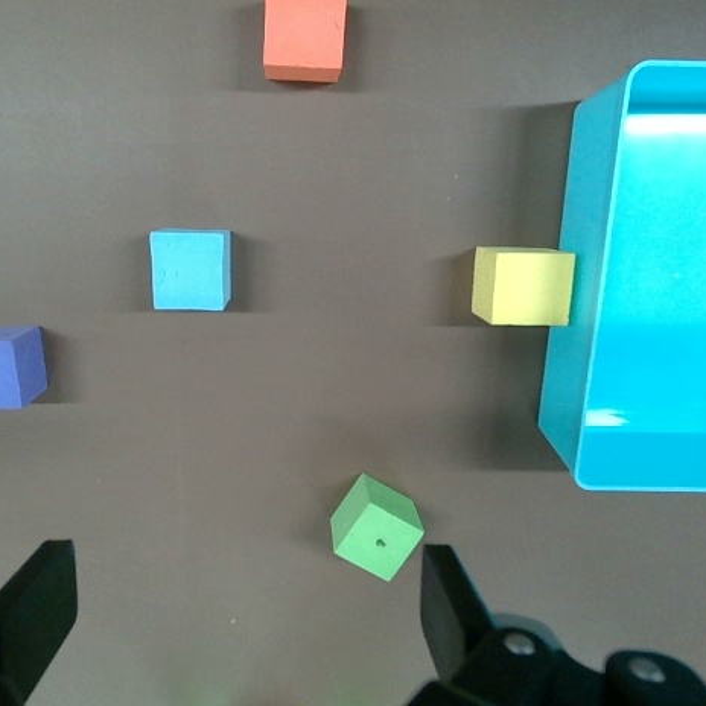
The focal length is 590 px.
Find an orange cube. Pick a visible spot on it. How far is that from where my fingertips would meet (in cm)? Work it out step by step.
Where the fingertips would meet: at (254, 557), depth ≈ 16.4 cm
Orange cube: at (305, 6), depth ≈ 43.0 cm
Forward = object depth - fingertip depth = 43.0 - 16.4 = 26.6 cm
Right of the fingertips ≈ 2.0 cm
Down from the fingertips ≈ -30.7 cm
Distance = sqrt(forward^2 + right^2 + down^2) = sqrt(26.6^2 + 2.0^2 + (-30.7)^2) = 40.7 cm
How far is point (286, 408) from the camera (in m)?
0.566
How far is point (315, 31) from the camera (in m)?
0.435
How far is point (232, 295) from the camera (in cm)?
54.1
